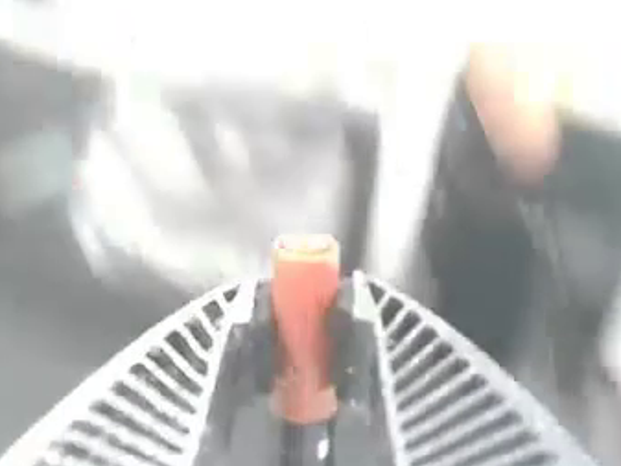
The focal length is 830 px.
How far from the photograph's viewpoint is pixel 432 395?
10.4 cm

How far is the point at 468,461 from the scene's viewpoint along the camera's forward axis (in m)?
0.094

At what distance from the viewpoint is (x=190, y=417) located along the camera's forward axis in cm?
10.2

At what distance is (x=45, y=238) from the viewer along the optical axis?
2.124 ft

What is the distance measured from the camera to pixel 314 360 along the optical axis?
0.452ft

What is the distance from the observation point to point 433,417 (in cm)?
10.1

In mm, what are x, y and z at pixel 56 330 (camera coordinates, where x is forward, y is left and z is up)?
(567, 165, -63)

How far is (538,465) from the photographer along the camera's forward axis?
0.091 m

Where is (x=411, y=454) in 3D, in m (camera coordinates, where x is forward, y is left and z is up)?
(0.096, -0.011, -0.024)

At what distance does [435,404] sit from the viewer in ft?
0.336

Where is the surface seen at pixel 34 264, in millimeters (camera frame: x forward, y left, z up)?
(621, 198, -21)

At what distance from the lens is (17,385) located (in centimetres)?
52.2
